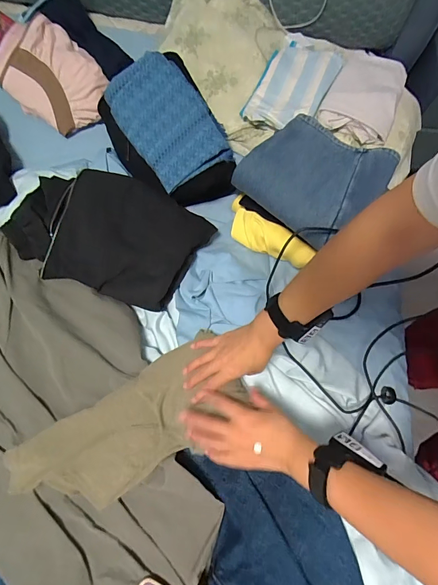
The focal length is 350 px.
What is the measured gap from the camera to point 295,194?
59.7 cm

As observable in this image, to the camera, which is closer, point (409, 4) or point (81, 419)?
point (81, 419)

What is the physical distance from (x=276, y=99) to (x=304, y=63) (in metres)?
0.11

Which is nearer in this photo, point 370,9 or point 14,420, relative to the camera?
point 14,420

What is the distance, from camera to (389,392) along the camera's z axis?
66.9cm

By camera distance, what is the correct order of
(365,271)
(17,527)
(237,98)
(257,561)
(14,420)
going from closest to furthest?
(365,271), (257,561), (17,527), (14,420), (237,98)

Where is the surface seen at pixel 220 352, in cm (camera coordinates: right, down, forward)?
(0.1, 9.3, 55.7)

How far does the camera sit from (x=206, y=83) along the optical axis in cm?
81.8

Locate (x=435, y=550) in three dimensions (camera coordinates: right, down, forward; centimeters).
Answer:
(17.8, 21.2, 30.1)

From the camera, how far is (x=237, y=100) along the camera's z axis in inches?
32.20

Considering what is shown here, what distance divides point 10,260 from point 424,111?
1.11 meters

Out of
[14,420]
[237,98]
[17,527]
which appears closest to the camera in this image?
[17,527]

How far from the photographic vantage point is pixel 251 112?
0.79 meters

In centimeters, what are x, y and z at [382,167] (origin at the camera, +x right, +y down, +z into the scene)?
(29.4, -22.6, 62.9)

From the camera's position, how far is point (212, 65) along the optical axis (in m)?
0.81

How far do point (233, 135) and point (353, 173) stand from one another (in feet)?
1.10

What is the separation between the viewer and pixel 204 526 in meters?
0.55

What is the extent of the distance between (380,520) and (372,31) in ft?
3.71

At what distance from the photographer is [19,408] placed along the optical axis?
1.942 ft

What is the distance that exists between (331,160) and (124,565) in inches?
28.98

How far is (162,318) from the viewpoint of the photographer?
0.68m

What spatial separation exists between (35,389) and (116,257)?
10.45 inches
